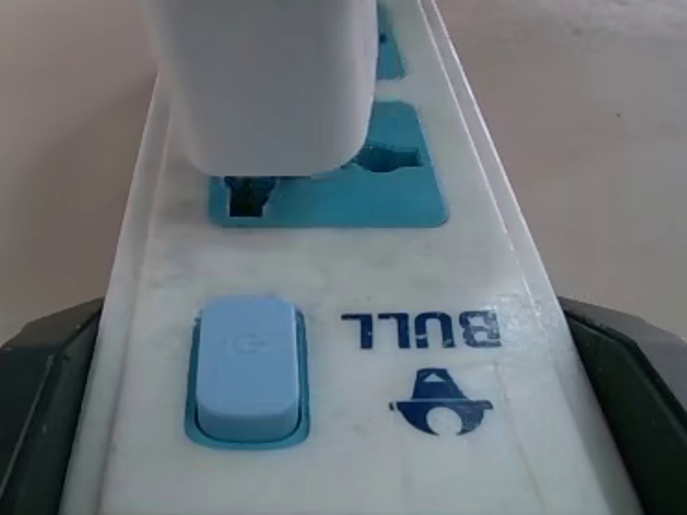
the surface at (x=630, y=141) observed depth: 18.4 centimetres.
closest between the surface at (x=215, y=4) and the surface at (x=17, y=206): The surface at (x=215, y=4).
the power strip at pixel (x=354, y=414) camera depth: 8.0 centimetres.
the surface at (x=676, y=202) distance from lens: 16.7 centimetres.
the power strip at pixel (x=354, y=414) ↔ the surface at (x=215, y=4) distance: 4.6 centimetres.
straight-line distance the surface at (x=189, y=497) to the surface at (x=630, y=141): 15.0 centimetres.
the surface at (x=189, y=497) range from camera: 7.0 centimetres.
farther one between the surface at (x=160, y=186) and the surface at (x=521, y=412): The surface at (x=160, y=186).
